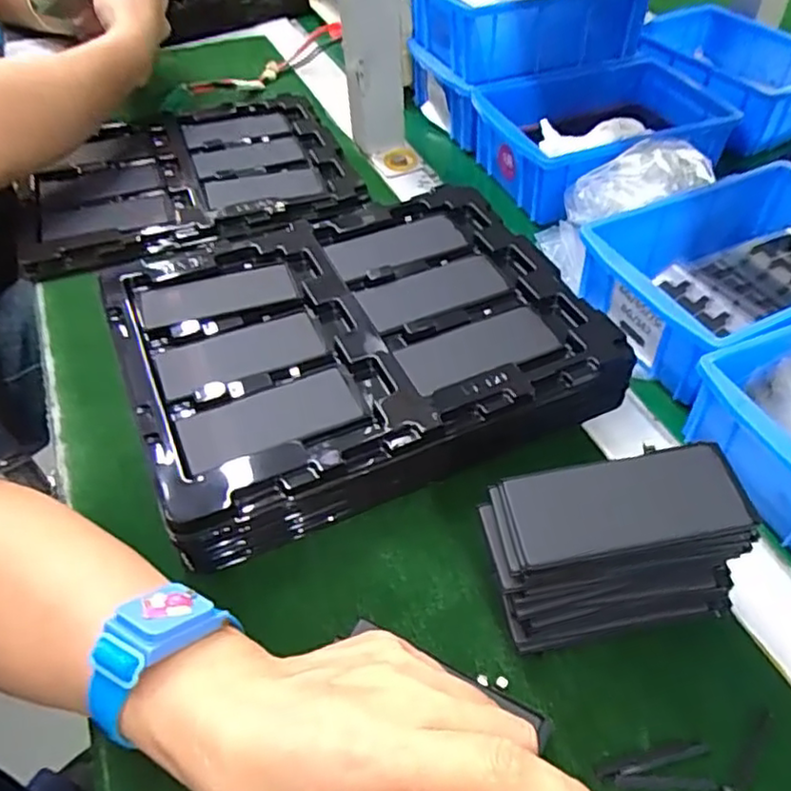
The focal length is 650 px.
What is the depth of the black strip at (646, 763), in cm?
28.3
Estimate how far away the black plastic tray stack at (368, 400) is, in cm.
42.0
